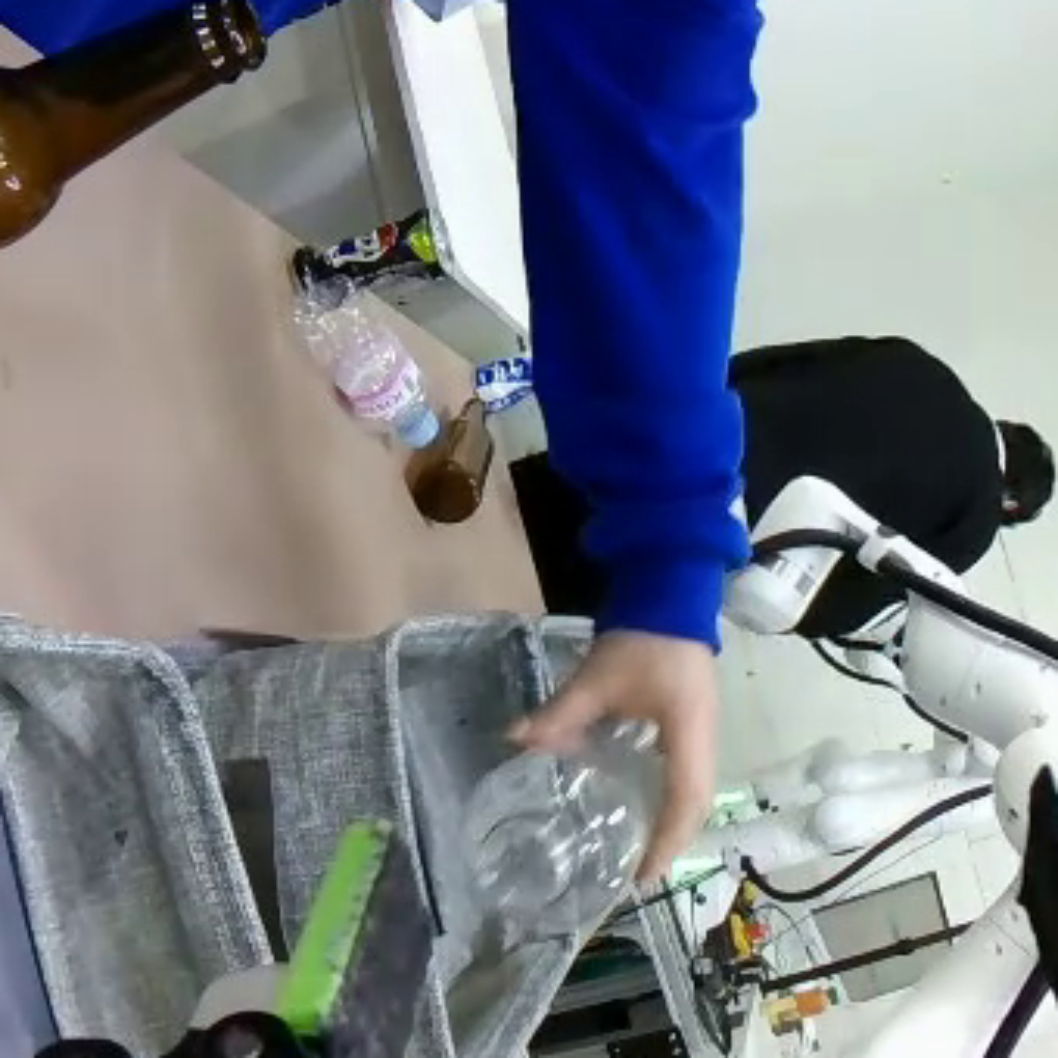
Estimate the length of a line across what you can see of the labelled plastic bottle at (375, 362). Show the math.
True size ~ 5.6 cm
Edge pixels: (338, 387), (403, 344)
Size in pixels = sqrt((403 - 338)**2 + (387 - 344)**2) = 78 px
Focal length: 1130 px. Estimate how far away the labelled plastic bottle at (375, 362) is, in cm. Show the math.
Depth = focal length * true size / size in pixels = 1130 * 5.6 / 78 = 81.1 cm
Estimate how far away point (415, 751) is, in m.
0.69
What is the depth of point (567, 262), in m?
0.59
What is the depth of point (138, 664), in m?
0.35
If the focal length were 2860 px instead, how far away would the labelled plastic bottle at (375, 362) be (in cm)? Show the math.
Depth = focal length * true size / size in pixels = 2860 * 5.6 / 78 = 205.3 cm
